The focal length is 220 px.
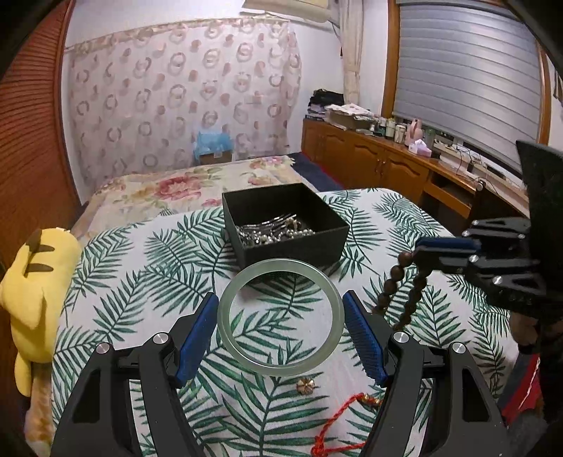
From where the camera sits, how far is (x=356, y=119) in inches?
57.90

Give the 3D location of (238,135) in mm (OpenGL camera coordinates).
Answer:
(-426, 1019, -1925)

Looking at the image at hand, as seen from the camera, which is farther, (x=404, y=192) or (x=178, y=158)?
(x=178, y=158)

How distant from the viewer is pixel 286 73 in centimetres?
168.9

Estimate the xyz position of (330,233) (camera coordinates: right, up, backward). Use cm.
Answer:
(5.3, 0.6, -23.4)

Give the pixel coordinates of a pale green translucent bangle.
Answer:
(280, 318)

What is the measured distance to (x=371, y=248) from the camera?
302 mm

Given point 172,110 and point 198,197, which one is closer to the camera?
point 198,197

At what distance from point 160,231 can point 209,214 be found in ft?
0.282

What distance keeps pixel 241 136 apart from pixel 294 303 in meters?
2.073

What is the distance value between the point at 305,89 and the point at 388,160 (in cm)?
126.7

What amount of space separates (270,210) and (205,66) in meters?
1.960

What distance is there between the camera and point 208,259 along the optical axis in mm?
265

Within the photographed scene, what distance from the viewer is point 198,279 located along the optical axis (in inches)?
9.35

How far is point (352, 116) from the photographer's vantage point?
4.860ft

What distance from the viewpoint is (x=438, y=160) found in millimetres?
1189

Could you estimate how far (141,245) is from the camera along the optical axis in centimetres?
27.5

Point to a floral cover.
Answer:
(183, 186)

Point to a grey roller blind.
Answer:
(465, 77)
